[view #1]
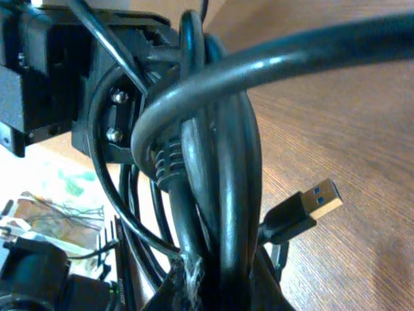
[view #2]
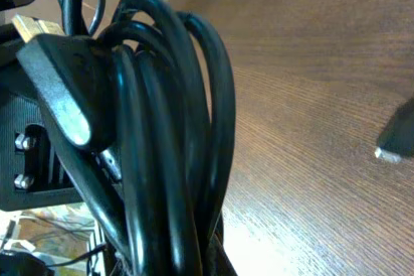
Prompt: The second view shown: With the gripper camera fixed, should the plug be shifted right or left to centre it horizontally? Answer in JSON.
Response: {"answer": "left"}

